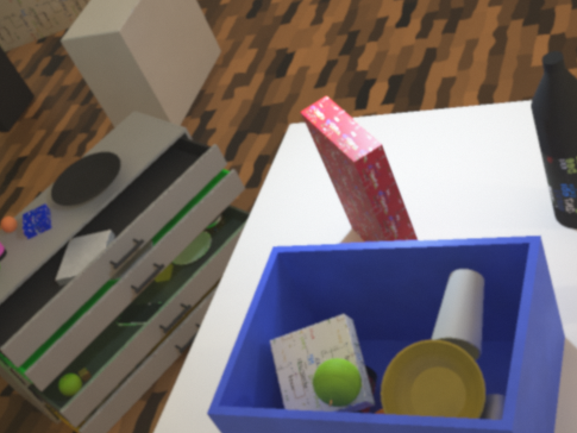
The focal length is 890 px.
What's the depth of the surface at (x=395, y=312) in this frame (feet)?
approx. 4.5 ft
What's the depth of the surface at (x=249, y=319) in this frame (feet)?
approx. 4.1 ft
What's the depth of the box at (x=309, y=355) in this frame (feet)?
approx. 4.1 ft
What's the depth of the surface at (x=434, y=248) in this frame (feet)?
approx. 4.1 ft
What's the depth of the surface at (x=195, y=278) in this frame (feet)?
approx. 8.2 ft
